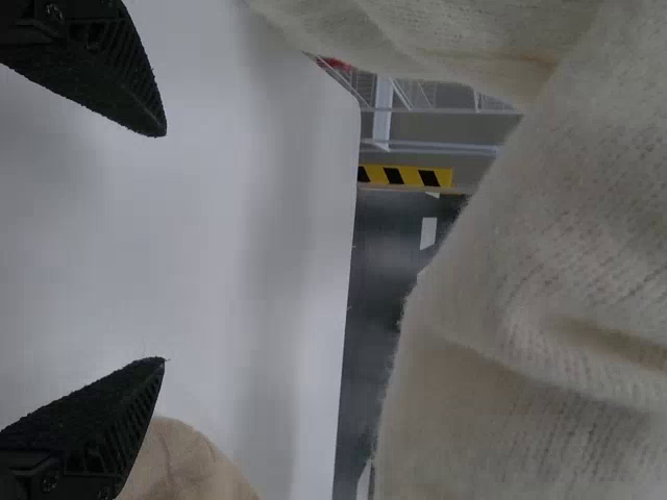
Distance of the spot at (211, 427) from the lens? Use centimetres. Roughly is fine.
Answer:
About 34 cm from the camera.
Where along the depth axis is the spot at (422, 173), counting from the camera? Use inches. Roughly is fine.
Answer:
The spot at (422, 173) sits about 84 in away.
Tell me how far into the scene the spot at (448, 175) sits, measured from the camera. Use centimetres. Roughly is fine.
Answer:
Somewhere near 210 cm.
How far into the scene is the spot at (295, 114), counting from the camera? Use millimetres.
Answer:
Maybe 418 mm.
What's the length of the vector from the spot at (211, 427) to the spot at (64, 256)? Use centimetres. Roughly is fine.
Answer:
Around 20 cm, point to point.
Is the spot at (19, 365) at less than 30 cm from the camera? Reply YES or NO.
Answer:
YES
